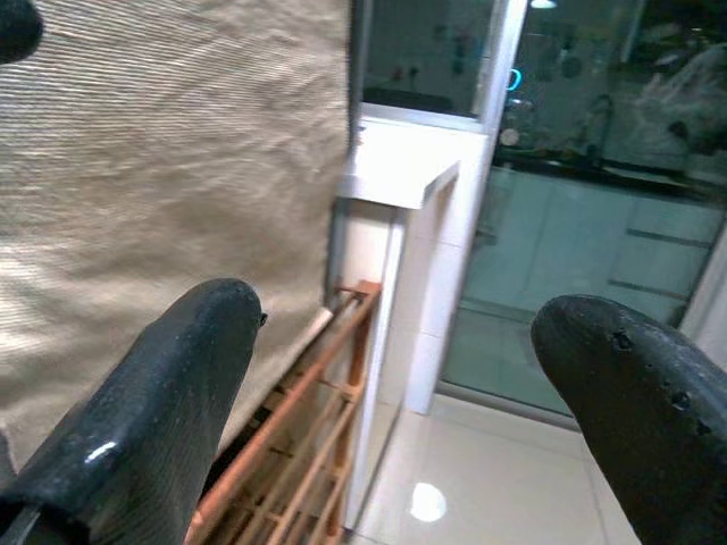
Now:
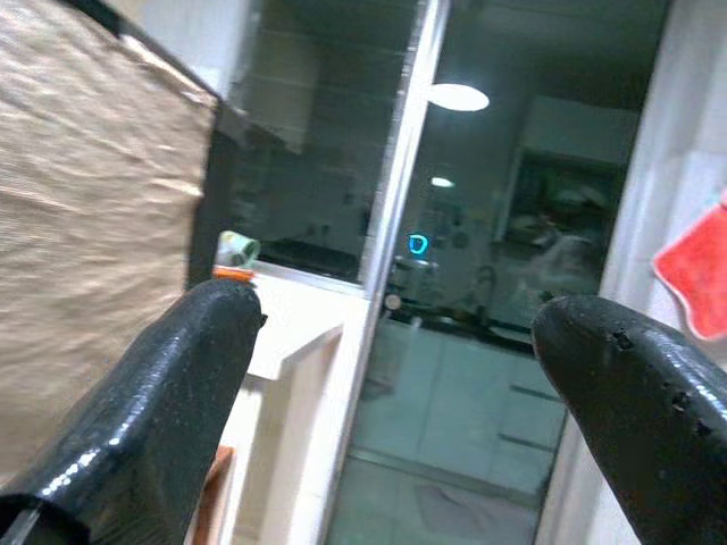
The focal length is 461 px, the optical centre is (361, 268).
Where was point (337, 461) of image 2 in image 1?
[453, 304]
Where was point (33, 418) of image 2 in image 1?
[253, 227]
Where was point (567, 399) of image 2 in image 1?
on the gripper
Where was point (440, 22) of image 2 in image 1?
out of view
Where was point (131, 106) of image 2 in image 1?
out of view
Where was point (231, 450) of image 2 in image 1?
[379, 285]
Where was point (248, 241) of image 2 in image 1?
hidden
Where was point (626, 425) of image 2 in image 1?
on the gripper
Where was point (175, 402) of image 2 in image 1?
on the gripper
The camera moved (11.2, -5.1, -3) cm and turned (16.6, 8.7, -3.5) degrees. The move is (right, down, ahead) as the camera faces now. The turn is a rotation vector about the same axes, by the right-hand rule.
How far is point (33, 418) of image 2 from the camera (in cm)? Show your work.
Same point in image 1: (253, 227)
Lens distortion: small
Without the rotation = (253, 227) rotated by (-16.6, -8.7, 3.5) degrees = (172, 354)
Disparity in x = 172 − 33 = 139 px
Pixels from centre = 172 − 361 = -189 px
Depth = (focal length × move right − pixels from centre × move ahead) ÷ disparity = (461 × 11.2 − (-189) × (-3)) ÷ 139 = (5163.2 − 567) ÷ 139 = 4596.2 ÷ 139 = 33.1 cm
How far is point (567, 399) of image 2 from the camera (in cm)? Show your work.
Same point in image 1: it moves with the camera, so can't triangulate
Estimated depth ≈ 8.9 cm
